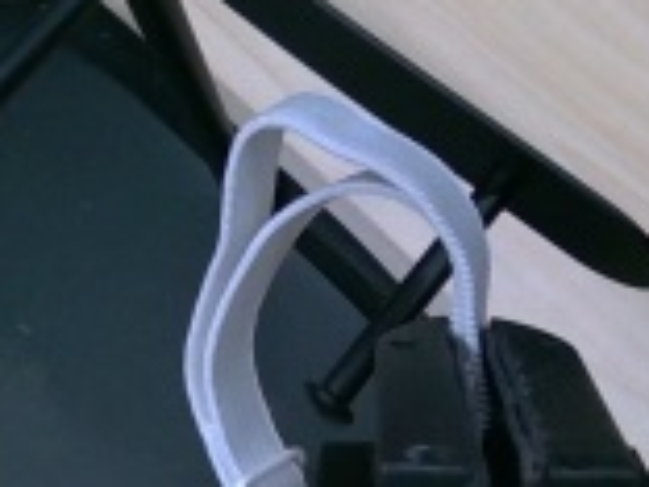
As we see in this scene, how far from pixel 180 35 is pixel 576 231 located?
14.4 cm

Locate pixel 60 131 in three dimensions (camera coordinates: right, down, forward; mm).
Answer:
(-96, -40, 341)

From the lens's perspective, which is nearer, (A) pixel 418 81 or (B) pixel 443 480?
(B) pixel 443 480

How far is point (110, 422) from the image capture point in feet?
0.99

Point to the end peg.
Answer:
(359, 360)

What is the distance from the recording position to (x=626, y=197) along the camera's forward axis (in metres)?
0.32

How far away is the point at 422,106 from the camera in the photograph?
10.5 cm

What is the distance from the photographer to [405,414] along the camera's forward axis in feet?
0.28

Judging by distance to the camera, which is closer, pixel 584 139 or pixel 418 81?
pixel 418 81

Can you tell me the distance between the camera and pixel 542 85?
337 mm

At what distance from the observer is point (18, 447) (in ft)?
0.99

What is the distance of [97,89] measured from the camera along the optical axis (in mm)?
346

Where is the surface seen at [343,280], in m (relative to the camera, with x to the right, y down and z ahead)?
(0.007, 0.013, 0.309)

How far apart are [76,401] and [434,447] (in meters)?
0.25

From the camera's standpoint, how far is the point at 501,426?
0.283 ft

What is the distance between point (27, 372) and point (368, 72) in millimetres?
237

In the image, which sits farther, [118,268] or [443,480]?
[118,268]

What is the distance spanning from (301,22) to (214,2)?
0.836ft
